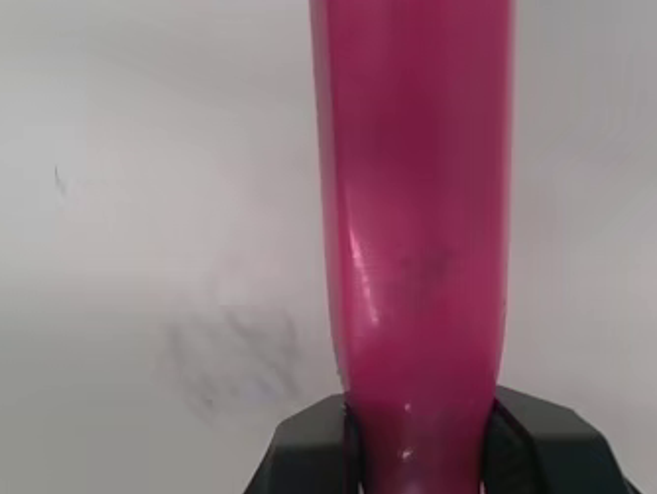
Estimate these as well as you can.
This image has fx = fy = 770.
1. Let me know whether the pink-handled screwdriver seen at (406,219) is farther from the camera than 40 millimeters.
Yes
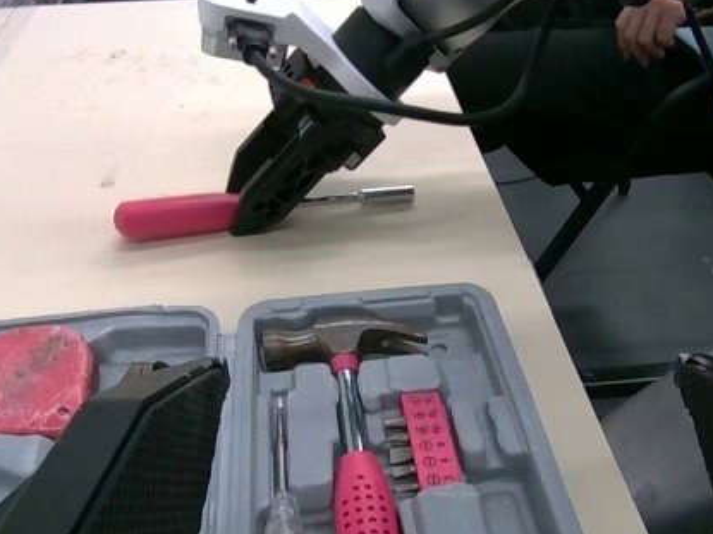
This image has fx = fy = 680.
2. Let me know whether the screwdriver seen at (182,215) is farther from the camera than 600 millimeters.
No
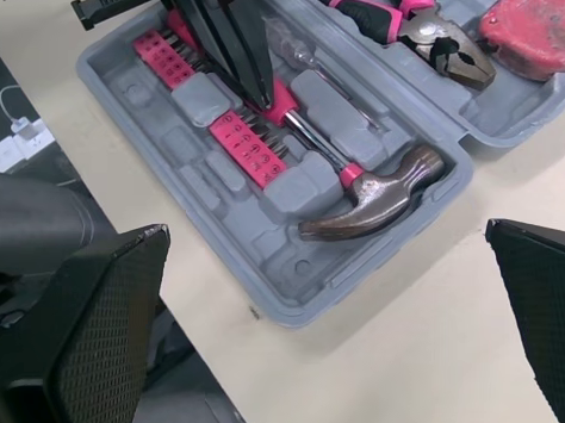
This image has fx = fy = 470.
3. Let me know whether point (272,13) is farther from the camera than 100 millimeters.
Yes
